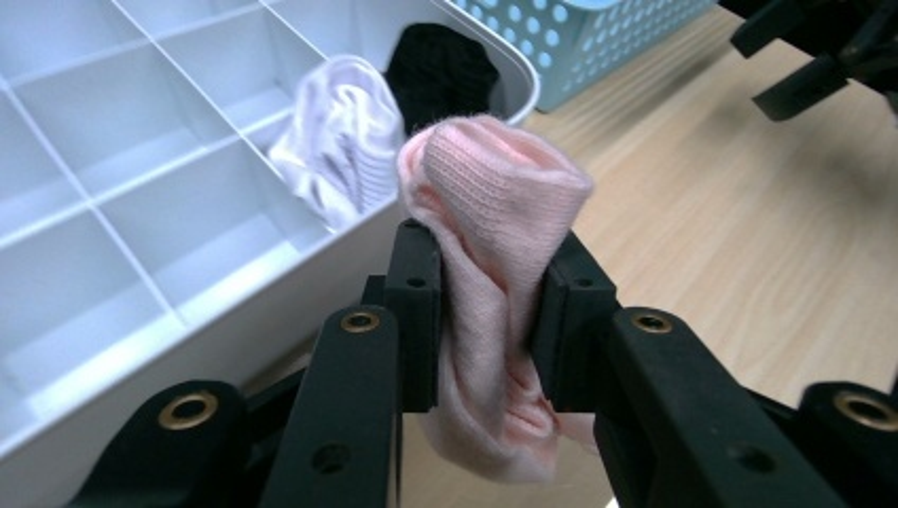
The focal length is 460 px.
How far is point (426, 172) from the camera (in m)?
0.093
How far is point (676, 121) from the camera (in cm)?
33.8
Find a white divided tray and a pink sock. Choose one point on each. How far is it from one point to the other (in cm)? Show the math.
White divided tray: pixel (176, 269), depth ~ 21.8 cm
Pink sock: pixel (496, 191), depth ~ 8.4 cm
Difference across the image ~ 14.0 cm
Depth difference = 21.8 - 8.4 = 13.4 cm
Total distance = sqrt(difference across the image**2 + depth difference**2) = sqrt(14.0**2 + 13.4**2) = 19.4 cm
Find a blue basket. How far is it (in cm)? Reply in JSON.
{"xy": [579, 37], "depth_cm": 26.3}
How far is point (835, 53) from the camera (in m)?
0.251
